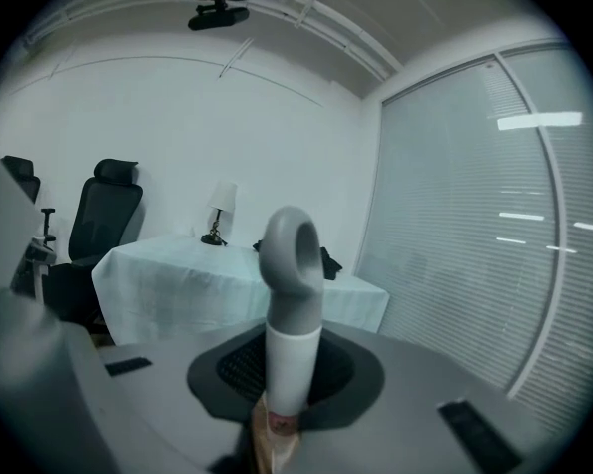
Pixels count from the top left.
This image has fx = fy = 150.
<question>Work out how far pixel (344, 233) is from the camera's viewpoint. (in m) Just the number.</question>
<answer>1.218</answer>
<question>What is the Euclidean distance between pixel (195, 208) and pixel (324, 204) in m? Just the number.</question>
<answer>0.953</answer>
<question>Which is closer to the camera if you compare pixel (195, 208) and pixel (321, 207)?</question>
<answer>pixel (195, 208)</answer>
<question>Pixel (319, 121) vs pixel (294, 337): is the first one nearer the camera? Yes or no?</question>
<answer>No</answer>
